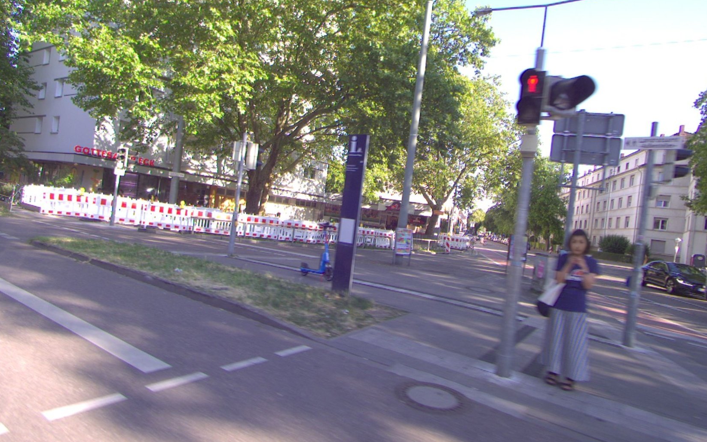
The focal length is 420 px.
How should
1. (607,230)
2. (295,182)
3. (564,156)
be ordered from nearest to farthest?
(564,156)
(295,182)
(607,230)

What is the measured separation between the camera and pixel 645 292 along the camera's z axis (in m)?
18.8

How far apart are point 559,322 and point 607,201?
79.4 meters

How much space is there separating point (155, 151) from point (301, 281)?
28815 millimetres

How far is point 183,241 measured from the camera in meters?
16.3

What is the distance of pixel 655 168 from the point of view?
57.9 meters

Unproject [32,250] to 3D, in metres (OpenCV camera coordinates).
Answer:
(-7.44, 0.67, 9.94)

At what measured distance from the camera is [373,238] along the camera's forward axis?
2551cm

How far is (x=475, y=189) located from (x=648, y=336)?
141ft

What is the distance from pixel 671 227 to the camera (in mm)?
56722

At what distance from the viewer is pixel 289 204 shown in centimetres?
4669

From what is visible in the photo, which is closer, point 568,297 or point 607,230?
point 568,297

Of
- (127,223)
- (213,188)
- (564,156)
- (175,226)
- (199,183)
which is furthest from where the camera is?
(213,188)

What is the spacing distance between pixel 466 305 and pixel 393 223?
5081cm

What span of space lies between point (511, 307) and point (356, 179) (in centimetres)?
365

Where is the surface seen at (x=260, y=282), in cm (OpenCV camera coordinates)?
(-185, 117, 843)

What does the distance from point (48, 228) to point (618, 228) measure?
240 feet

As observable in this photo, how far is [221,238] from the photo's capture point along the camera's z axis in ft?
62.2

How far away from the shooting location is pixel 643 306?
13786 millimetres

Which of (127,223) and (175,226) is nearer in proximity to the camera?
(127,223)

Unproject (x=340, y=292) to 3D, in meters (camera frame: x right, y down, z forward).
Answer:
(-0.24, 1.21, 7.51)

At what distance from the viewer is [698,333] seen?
981 centimetres

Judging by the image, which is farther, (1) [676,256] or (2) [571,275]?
(1) [676,256]
